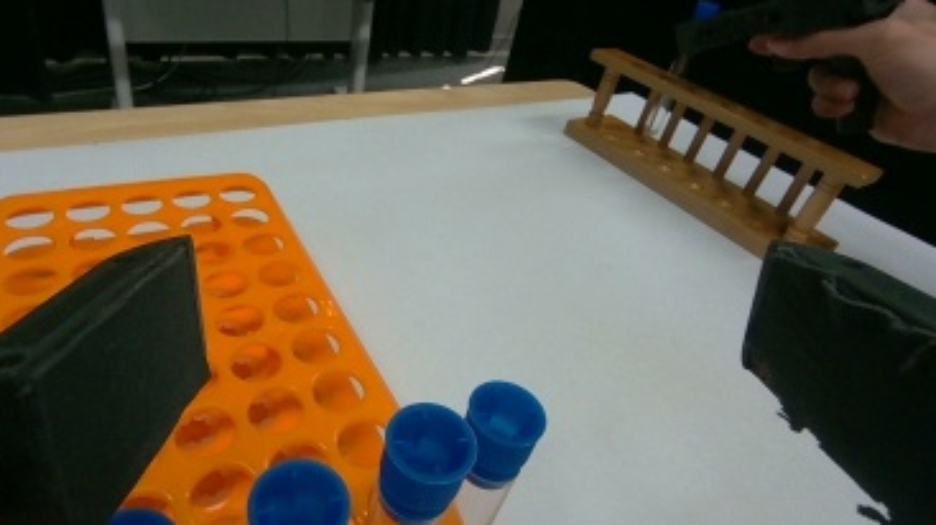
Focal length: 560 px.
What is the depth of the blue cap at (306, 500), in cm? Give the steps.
Real size ≈ 1.6 cm
Edges: (248, 500), (348, 500)
Apparent size = 348 − 248 = 100 px
Depth = focal length × real size / apparent size = 560 × 1.6 / 100 = 9.0 cm
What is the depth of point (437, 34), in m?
2.60
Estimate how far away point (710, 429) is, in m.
0.27
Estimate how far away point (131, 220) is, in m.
0.25
